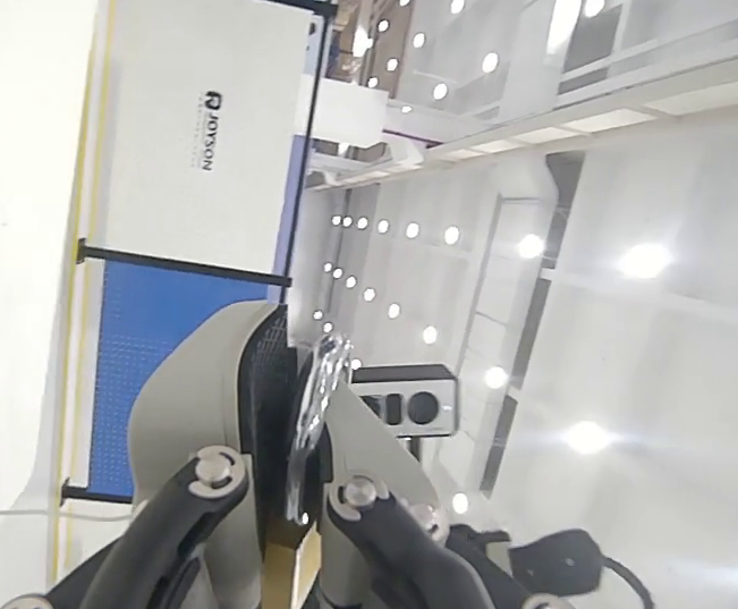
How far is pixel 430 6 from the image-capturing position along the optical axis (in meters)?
12.073

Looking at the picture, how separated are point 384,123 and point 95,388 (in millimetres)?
9548

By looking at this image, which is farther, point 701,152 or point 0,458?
point 701,152

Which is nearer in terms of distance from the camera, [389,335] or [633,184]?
[633,184]

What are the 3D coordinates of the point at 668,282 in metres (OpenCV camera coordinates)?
(3.935, -0.269, 7.627)

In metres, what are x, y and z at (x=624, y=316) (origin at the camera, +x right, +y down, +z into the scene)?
(3.608, 0.191, 8.133)

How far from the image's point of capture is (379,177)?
1270.1cm

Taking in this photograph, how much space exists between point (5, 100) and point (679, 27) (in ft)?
31.061

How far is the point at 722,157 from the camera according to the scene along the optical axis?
726.6 centimetres

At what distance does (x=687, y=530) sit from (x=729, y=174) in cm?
439.2

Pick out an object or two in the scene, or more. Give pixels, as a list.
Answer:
- lock (290, 568)

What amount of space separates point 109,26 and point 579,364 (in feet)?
25.736

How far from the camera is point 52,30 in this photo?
38.8cm

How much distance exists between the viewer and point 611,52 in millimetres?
9009

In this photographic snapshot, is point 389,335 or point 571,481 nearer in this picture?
point 571,481

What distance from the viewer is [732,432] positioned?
6.567m

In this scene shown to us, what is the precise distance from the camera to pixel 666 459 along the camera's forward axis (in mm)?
7202

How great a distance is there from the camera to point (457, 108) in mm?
11361
